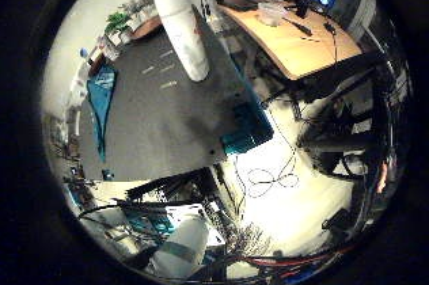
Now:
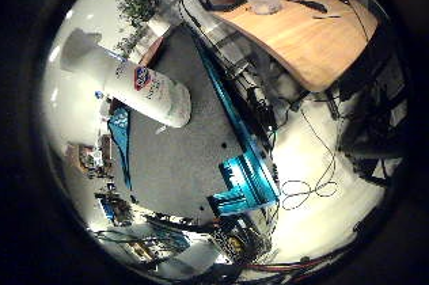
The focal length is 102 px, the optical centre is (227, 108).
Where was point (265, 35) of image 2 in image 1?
[264, 37]
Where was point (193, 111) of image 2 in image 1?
[208, 72]
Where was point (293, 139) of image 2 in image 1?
hidden
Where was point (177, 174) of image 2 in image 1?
[184, 123]
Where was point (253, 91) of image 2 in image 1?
hidden
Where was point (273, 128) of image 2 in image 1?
hidden
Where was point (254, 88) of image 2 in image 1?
hidden
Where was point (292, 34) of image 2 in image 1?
[282, 43]
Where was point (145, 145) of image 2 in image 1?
[139, 103]
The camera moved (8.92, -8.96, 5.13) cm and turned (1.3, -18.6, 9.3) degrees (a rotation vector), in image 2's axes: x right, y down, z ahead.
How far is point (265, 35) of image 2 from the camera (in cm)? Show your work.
In image 1: (264, 37)
Lens distortion: too large to triangulate
Depth by eye: about 19.9 cm
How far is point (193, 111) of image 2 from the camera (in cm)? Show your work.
In image 1: (208, 72)
Lens distortion: small
With the camera's turn undone = (208, 72) rotated by (-1.3, 18.6, -9.3) degrees = (236, 76)
Disparity in x = 236 - 193 = 43 px
Pixels from centre = 236 - 227 = 9 px
Depth = (focal length * move right - pixels from centre * move ahead) / disparity = (102 * 8.92 - 9 * 5.13) / 43 = (909.84 - 46.17) / 43 = 863.67 / 43 = 20.1 cm
